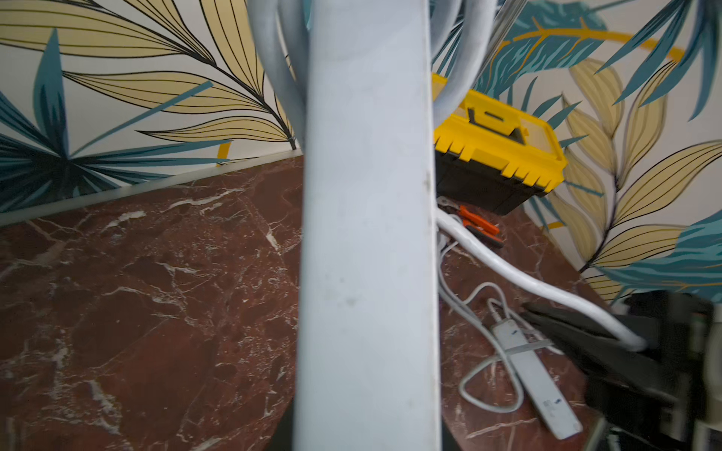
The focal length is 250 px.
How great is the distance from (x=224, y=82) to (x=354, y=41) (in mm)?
440

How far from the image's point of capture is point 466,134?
19.26 inches

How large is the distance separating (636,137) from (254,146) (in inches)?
31.23

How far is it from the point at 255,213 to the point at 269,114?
0.184 metres

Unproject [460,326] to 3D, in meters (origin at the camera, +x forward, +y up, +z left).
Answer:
(0.471, -0.178, -0.186)

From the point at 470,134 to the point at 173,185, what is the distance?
22.03 inches

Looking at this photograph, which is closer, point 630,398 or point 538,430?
point 630,398

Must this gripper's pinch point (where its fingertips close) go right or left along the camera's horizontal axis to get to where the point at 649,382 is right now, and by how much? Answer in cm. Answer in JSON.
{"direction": "right", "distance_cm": 19.2}

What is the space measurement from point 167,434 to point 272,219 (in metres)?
0.300

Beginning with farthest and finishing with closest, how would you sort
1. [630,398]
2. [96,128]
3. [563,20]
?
1. [563,20]
2. [96,128]
3. [630,398]

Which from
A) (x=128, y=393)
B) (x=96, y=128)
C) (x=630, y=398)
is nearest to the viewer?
(x=630, y=398)

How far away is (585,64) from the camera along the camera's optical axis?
1.813 ft

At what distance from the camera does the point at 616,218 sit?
1.928 ft

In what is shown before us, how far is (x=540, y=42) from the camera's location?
60.3 cm

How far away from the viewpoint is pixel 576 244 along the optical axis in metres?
0.670

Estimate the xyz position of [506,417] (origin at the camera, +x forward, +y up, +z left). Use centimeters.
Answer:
(41.4, -29.6, -24.0)

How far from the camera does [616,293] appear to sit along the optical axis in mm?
631

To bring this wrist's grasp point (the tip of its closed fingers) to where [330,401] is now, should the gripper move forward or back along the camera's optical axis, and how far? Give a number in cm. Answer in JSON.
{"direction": "back", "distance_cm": 4.7}

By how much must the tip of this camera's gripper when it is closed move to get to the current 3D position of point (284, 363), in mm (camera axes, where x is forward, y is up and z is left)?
(264, -135, 107)

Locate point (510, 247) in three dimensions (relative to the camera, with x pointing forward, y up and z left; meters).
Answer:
(0.620, -0.052, -0.370)

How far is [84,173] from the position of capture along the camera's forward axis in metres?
0.384

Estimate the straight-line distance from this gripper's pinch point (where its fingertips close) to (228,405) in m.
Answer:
0.324

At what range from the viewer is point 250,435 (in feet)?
1.020

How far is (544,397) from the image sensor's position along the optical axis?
418mm

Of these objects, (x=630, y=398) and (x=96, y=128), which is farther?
(x=96, y=128)

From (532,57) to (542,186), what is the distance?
0.326 m

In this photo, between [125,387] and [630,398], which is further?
[125,387]
